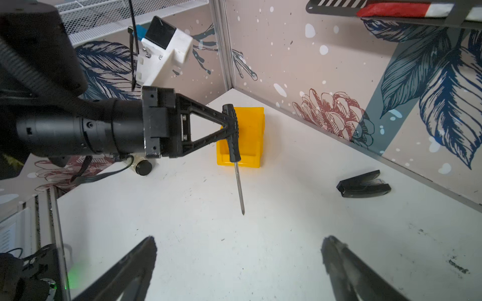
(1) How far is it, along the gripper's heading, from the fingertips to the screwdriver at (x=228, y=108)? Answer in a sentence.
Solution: In the pointing direction, the distance still to close between the jaws and the screwdriver at (x=228, y=108) is 0.161 m.
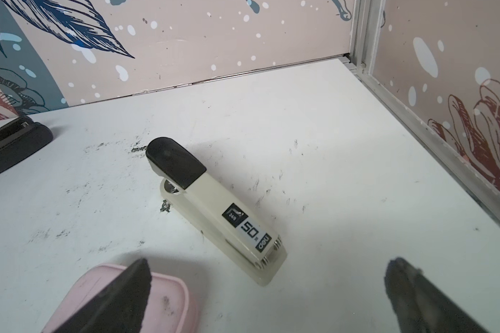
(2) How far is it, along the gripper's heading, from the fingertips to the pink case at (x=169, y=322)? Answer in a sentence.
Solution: In the pointing direction, the distance still to close between the jaws and the pink case at (x=169, y=322) is 0.021 m.
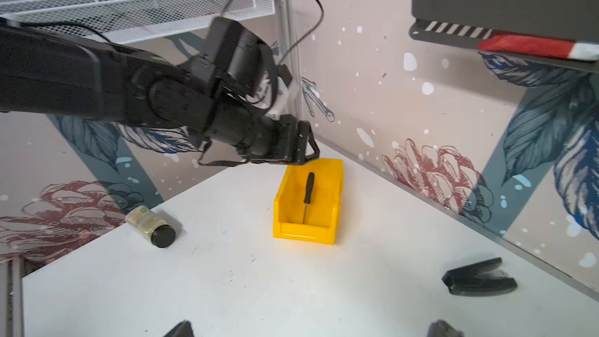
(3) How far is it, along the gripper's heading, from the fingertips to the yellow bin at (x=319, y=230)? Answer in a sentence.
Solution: In the pointing direction, the distance still to close between the jaws and the yellow bin at (x=319, y=230) is 0.313 m.
